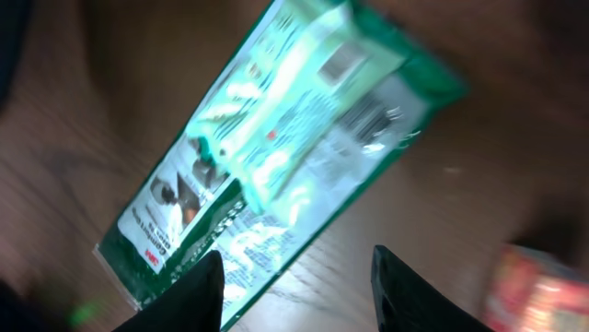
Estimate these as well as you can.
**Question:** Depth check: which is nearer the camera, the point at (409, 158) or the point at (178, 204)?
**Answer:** The point at (409, 158).

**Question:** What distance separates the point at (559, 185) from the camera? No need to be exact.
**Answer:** 177 millimetres.

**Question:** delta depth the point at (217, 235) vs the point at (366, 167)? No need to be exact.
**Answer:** 30 millimetres.

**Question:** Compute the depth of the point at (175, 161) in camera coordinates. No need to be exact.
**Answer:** 237 millimetres.

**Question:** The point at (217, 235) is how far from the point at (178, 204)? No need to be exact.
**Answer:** 41 millimetres.

